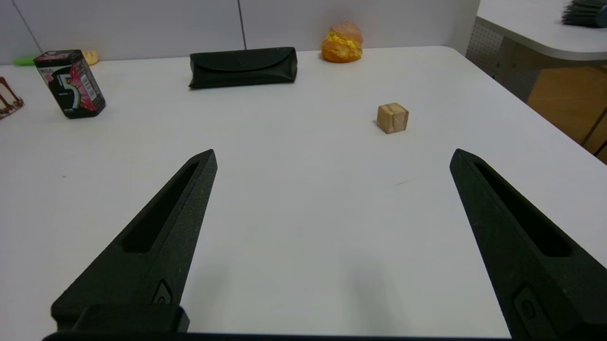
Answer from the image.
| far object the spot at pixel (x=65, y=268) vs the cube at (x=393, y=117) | the cube at (x=393, y=117) |
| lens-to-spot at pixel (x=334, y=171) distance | 0.303 metres |
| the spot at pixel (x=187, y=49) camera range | 0.603 metres |
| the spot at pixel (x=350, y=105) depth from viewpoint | 0.414 metres |
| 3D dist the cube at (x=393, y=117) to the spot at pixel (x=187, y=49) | 0.458 metres |
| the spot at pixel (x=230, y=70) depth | 0.477 metres |
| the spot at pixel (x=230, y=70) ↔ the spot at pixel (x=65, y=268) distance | 0.347 metres |
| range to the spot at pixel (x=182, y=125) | 0.391 metres |
